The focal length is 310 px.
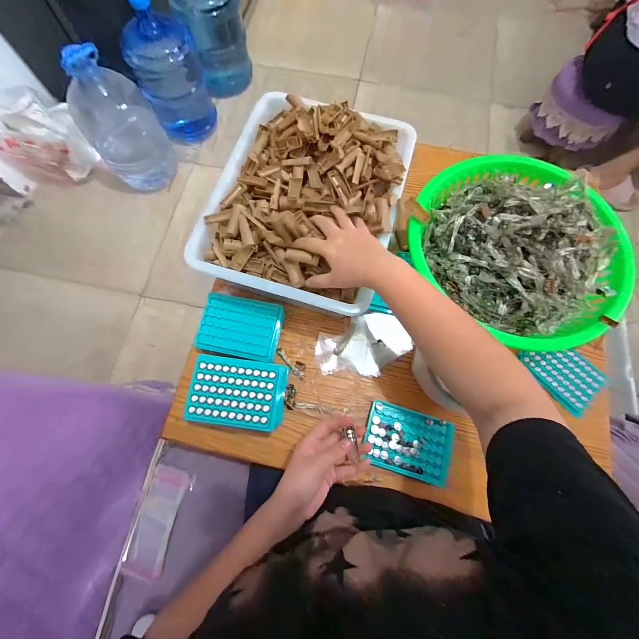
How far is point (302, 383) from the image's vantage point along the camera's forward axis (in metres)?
0.521

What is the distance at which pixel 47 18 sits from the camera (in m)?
1.085

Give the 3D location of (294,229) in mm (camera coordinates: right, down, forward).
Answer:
(-37, -134, 464)

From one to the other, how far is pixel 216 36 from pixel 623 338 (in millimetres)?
1728

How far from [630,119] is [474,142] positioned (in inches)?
19.37

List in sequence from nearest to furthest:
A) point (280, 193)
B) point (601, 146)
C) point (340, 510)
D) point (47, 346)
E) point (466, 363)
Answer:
point (466, 363) → point (340, 510) → point (280, 193) → point (47, 346) → point (601, 146)

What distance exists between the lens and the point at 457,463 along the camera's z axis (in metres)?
0.479

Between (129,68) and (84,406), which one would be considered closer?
(84,406)

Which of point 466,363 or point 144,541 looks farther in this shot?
point 144,541

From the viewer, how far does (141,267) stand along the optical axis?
45.80 inches

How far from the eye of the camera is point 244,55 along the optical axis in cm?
131.4

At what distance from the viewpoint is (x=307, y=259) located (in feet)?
1.515

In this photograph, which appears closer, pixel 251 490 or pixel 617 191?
pixel 251 490

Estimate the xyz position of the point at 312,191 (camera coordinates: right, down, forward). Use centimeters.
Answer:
(-1.1, -21.2, 51.5)

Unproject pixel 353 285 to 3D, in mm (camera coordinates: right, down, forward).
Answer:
(45, -46, 418)

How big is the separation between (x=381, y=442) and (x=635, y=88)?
1374 millimetres

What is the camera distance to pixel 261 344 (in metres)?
0.507

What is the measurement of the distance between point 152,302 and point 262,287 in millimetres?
869

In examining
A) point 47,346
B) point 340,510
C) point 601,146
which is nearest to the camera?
point 340,510

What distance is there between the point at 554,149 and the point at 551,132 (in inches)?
2.54

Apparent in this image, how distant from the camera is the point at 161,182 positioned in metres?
1.248

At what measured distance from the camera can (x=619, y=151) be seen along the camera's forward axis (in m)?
1.130

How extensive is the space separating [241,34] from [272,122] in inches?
41.77
